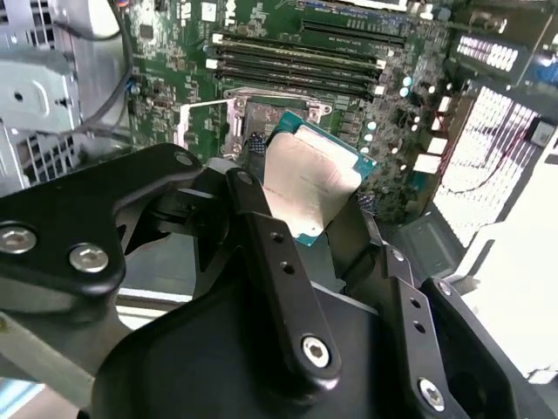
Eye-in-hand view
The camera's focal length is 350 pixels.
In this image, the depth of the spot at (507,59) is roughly 22.2 centimetres.
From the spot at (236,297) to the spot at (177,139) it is 24.1 centimetres.
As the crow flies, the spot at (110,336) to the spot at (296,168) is 9.8 centimetres.
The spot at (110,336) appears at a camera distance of 6.2 centimetres.
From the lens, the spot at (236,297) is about 7.3 centimetres away.
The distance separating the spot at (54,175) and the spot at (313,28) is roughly 27.8 centimetres.
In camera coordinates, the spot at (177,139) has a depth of 28.9 centimetres.
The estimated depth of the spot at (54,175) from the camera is 33.4 centimetres.
